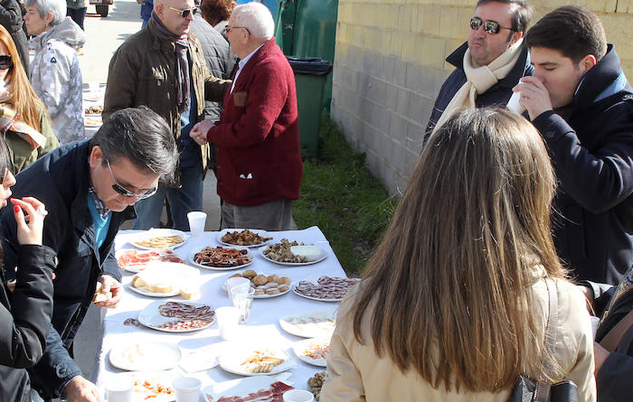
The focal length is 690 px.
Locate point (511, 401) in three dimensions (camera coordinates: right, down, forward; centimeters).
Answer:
(40, 41, 141)

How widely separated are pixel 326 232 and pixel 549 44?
3884mm

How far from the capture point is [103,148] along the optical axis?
251cm

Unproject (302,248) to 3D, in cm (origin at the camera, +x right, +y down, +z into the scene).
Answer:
(-8, 26, 368)

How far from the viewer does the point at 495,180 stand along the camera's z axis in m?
1.39

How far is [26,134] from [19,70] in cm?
39

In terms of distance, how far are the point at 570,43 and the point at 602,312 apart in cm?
108

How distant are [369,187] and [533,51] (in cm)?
459

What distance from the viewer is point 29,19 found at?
5.23 m

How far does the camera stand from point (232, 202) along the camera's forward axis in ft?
15.3

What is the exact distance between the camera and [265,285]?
320cm

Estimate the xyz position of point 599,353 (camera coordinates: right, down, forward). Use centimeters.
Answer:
(81, 44, 200)

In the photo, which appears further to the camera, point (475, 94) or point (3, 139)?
point (475, 94)

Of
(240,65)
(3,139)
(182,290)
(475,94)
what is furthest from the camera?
(240,65)

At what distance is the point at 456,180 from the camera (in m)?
1.40

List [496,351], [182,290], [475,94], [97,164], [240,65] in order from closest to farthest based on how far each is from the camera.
[496,351]
[97,164]
[182,290]
[475,94]
[240,65]

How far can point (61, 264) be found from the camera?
2550mm

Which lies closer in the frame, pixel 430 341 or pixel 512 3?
pixel 430 341

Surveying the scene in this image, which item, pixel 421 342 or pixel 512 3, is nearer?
pixel 421 342

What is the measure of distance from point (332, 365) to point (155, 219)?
11.6 feet

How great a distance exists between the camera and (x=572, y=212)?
2801 millimetres

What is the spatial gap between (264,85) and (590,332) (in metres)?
3.21

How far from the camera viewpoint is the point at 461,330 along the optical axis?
1.37 m
